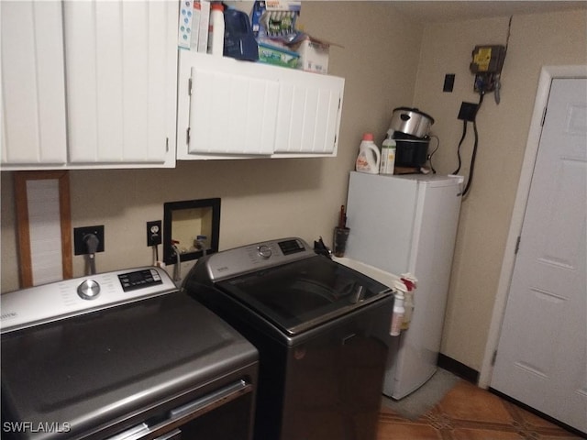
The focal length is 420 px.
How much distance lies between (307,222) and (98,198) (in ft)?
3.79

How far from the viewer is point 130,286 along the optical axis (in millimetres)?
1506

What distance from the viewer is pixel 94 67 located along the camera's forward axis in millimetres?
1141

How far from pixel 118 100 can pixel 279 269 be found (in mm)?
1028

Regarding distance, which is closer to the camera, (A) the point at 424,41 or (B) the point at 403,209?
(B) the point at 403,209

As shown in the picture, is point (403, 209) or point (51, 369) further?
point (403, 209)

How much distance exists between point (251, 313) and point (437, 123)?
1935 mm

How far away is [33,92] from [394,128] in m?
1.95

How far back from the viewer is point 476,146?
8.50ft

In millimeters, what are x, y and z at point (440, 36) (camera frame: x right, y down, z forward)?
(954, -1192, 2697)

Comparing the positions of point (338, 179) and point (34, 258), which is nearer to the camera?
point (34, 258)

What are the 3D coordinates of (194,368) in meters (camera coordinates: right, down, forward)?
(-0.28, 0.42, 1.17)

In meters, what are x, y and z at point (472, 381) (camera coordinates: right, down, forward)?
(1.19, 1.07, 2.75)

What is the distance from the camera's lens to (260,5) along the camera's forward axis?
1.53m

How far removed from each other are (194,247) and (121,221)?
1.22ft

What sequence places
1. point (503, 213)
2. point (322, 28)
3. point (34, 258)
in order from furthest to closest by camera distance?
point (503, 213)
point (322, 28)
point (34, 258)

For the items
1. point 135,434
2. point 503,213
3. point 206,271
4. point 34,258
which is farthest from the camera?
point 503,213

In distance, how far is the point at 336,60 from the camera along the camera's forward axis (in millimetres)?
2258

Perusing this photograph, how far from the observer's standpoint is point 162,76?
1.28m

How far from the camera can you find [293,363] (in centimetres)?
143

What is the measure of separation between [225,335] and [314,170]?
1.22 meters

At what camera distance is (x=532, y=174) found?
239 centimetres

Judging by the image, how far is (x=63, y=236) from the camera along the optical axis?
146cm
